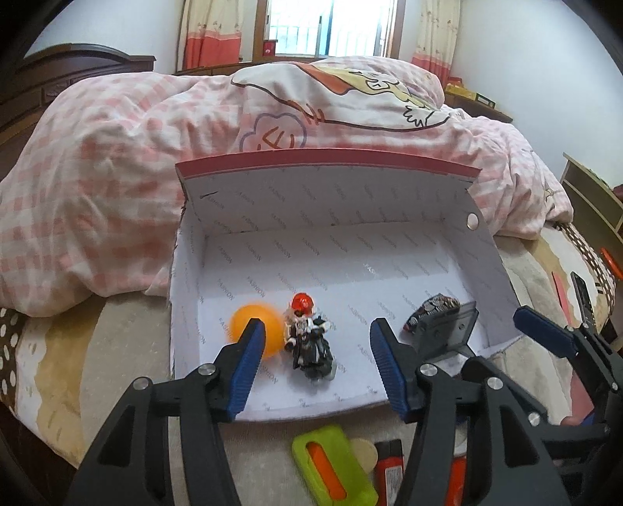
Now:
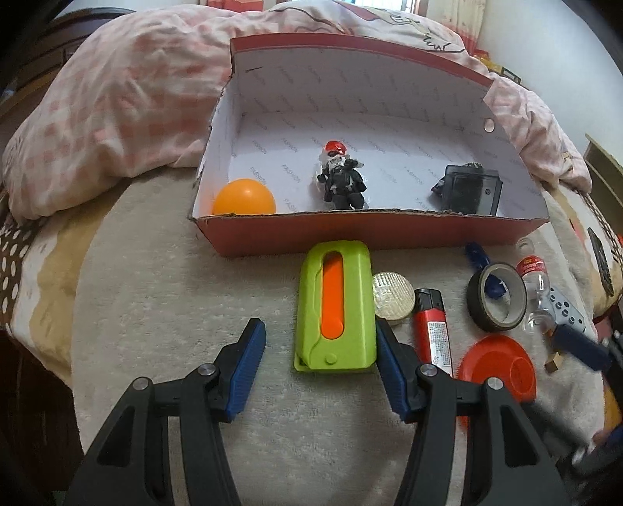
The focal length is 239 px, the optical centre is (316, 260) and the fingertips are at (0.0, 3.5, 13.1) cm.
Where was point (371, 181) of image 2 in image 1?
[339, 328]
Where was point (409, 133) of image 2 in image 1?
[383, 245]
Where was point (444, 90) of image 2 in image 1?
[425, 188]
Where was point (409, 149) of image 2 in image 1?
[382, 271]
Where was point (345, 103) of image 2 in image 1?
[314, 218]
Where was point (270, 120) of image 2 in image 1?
[234, 246]
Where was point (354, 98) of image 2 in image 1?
[324, 212]
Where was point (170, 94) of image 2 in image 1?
[126, 219]
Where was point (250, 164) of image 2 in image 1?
[218, 314]
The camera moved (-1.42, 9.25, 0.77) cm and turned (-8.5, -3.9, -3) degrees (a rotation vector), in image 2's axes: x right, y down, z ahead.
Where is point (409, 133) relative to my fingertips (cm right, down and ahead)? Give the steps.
Same point in image 1: (383, 245)
Lens distortion: too large to triangulate
Depth ≈ 21.6 cm
Right of the camera ≈ 9.9 cm
Down from the camera ≈ -13.7 cm
Offset = (right, down, depth) - fingertips = (9.9, -13.7, 21.6) - (0.0, 3.5, 13.1) = (9.9, -17.2, 8.5) cm
Would the fingertips close on that exact spot? no
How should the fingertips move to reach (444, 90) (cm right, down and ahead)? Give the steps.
Same point in image 1: (425, 188)
Lens distortion: too large to triangulate
Depth ≈ 18.4 cm
Right of the camera ≈ 14.0 cm
Down from the camera ≈ -18.8 cm
Offset = (right, down, depth) - fingertips = (14.0, -18.8, 18.4) - (0.0, 3.5, 13.1) = (14.0, -22.3, 5.3) cm
Would the fingertips close on that exact spot? no
